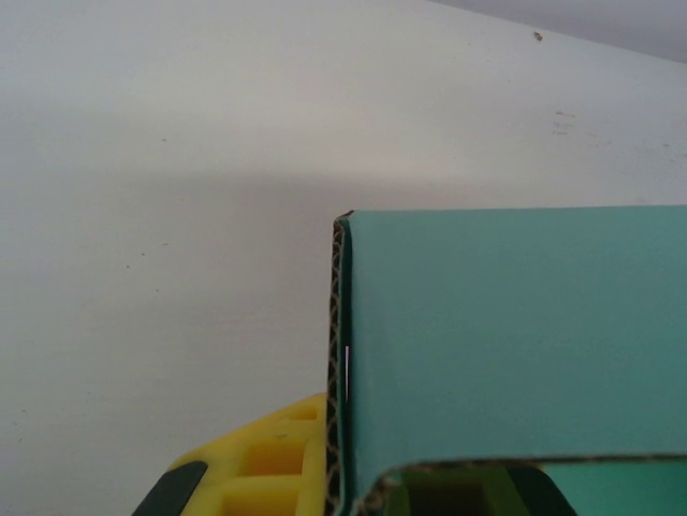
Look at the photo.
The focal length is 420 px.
What depth would a depth sensor at the camera report for the spot at [335, 109]? I need it in millimetres. Just the number.
=> 285
What depth would a depth sensor at the camera report for the spot at [195, 26]? I need it in millimetres. Just the number.
=> 286
What depth would a depth sensor at the camera report for the spot at [237, 123]? I need it in millimetres. Just the number.
=> 252
What depth would a depth sensor at the camera report for the spot at [349, 167]? I need it in millimetres. Just the number.
=> 261
What depth would a depth sensor at the camera report for the spot at [379, 147]? I need it in millimetres. Just the number.
=> 278
